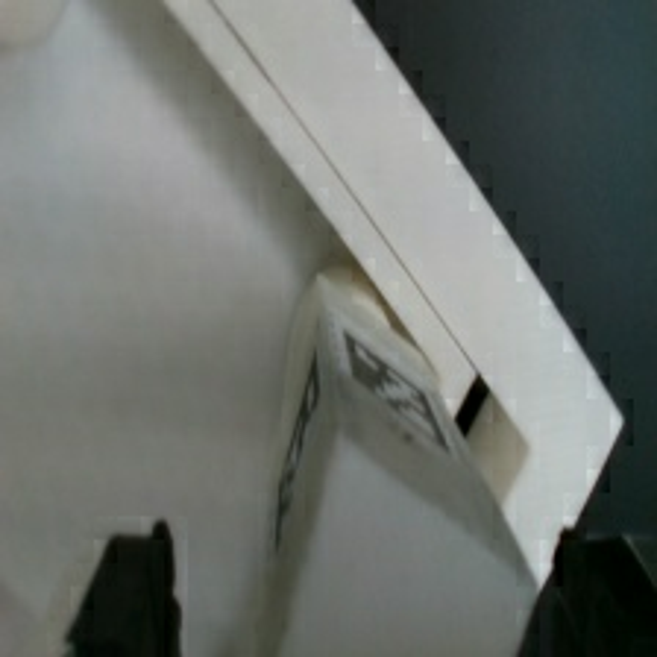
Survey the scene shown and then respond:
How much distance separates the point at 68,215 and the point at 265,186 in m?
0.058

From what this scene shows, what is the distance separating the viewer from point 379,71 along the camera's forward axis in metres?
0.112

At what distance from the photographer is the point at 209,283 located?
0.143 meters

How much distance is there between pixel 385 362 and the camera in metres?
0.094

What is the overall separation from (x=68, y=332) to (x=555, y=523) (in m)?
0.147

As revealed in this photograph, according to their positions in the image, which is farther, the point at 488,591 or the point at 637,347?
the point at 637,347

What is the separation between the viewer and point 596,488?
16.4cm

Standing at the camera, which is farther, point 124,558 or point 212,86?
point 212,86

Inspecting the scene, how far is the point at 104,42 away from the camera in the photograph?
0.133m

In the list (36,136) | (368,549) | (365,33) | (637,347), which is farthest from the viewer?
(637,347)

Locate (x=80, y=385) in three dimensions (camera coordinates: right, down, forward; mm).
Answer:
(-79, 11, 145)

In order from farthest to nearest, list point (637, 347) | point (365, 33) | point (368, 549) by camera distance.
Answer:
point (637, 347) → point (365, 33) → point (368, 549)

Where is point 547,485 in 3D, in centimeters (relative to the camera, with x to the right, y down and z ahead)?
(5.9, 2.5, 12.9)

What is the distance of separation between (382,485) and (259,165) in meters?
0.091

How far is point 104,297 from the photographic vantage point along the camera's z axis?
0.465 feet

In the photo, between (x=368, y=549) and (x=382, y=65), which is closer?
(x=368, y=549)

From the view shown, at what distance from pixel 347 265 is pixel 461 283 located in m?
0.036

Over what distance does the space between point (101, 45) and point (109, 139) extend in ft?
0.048

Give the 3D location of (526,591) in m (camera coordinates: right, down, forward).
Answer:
(0.027, 0.021, 0.064)

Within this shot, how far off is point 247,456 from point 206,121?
0.060 m

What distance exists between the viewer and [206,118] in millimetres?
136

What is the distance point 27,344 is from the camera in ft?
0.467

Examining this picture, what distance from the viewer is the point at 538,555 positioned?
0.131 m
